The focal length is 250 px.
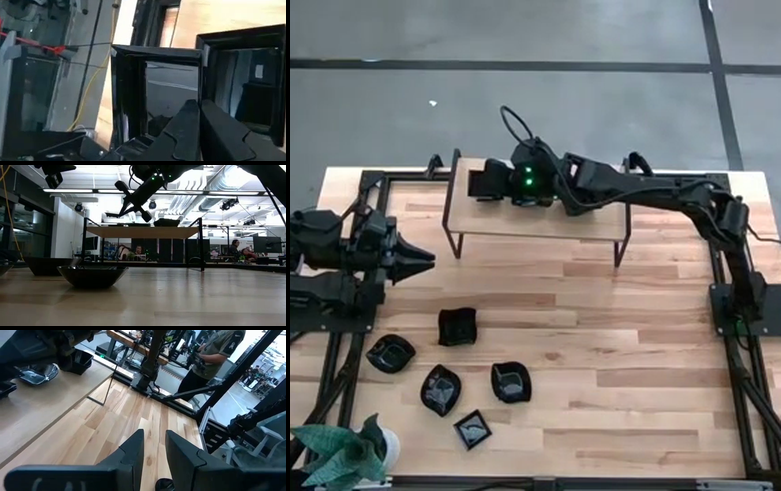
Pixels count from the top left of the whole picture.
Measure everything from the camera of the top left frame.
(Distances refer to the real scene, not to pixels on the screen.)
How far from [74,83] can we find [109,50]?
0.769 m

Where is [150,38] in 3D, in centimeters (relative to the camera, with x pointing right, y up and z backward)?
(1.4, 8.0, -47.9)

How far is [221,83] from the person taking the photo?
15.2 cm

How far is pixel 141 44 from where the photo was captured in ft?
1.610

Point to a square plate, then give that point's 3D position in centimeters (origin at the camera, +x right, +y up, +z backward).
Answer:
[247,84], at (6.0, -0.3, -13.8)

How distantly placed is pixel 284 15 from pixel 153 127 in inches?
3.85

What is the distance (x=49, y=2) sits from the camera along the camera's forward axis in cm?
337.3

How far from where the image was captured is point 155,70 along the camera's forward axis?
5.06 inches

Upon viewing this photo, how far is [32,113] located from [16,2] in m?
1.369

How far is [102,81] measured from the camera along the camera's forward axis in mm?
2449

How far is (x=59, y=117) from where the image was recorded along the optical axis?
316.2cm

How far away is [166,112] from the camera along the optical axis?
5.04 inches

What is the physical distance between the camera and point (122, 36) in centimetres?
57.3

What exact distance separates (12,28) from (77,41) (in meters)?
0.777

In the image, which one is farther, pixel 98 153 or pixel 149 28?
pixel 98 153

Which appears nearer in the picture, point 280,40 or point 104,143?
point 280,40

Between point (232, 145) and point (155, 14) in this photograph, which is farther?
point (155, 14)

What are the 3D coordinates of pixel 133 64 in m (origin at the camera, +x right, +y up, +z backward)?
(-0.004, 0.009, -0.135)
